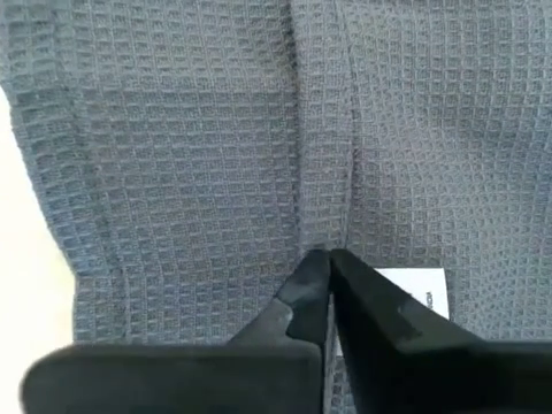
Prompt: In the wrist image, what vertical offset does the cloth at x=423, y=132 have from the end effector's pointing axis? (in millimetres) Tell me briefly.
Response: Offset is 37 millimeters up.

Prompt: Would lining up on the white tag at x=421, y=282 mean heading right? Write 1 for yes and 0 for no.
Response: 1

Prompt: Gripper needs to go left or right to reach the cloth at x=423, y=132? Tell me briefly.
Response: That's right.

Prompt: In the gripper's own coordinates, how far up or down is the white tag at x=421, y=282 from its approach axis? (in millimetres) Tell me briefly.
Response: A correction of 6 millimeters down.

Prompt: How far away from the viewer does the cloth at x=423, y=132 sit? (in millimetres) Tell me briefly.
Response: 116 millimeters or so.

